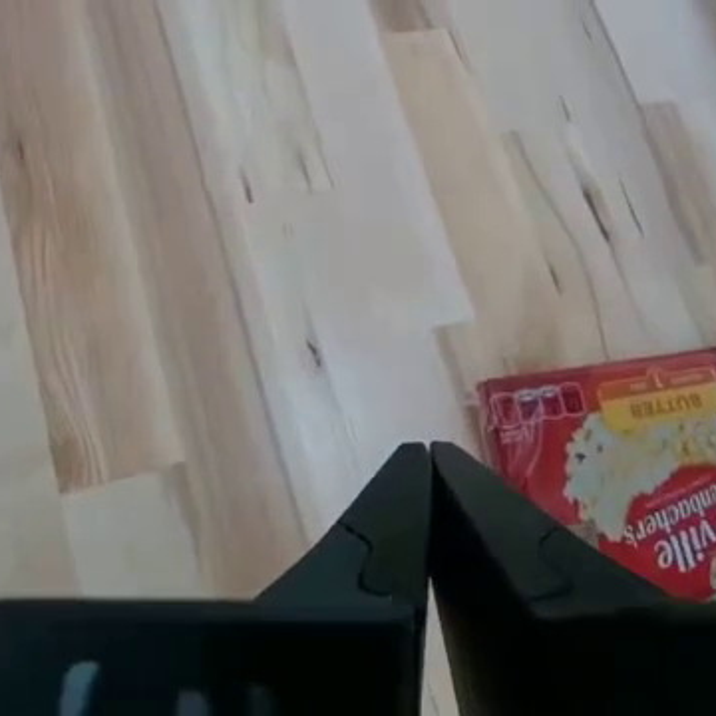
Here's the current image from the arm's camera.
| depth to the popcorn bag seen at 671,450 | 27.5 cm |
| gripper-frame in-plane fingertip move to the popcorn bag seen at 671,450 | right 11.8 cm, down 7.7 cm |
